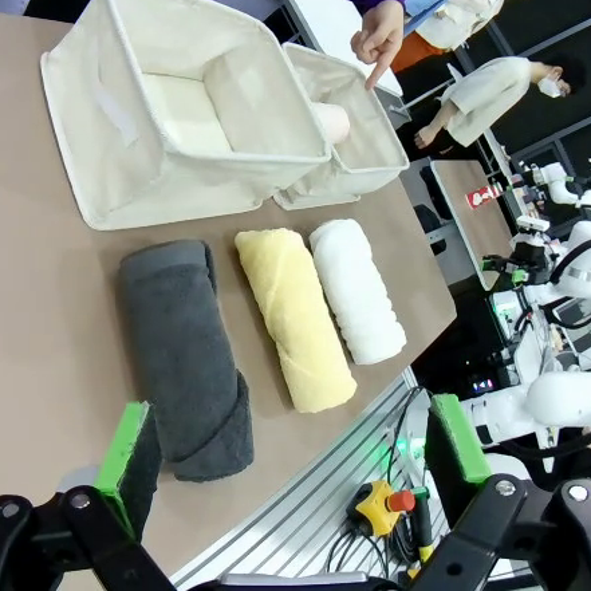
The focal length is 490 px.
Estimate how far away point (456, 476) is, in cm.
10.7
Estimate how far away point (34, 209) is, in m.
0.392
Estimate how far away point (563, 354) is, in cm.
272.9
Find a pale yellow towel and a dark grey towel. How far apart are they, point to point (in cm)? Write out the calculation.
Pale yellow towel: at (279, 268), depth: about 54.5 cm
Dark grey towel: at (196, 389), depth: about 38.3 cm
Gap across the image: about 12.0 cm
Depth gap = 54.5 - 38.3 = 16.2 cm
Straight-line distance = sqrt(gap across the image^2 + depth gap^2) = sqrt(12.0^2 + 16.2^2) = 20.2 cm
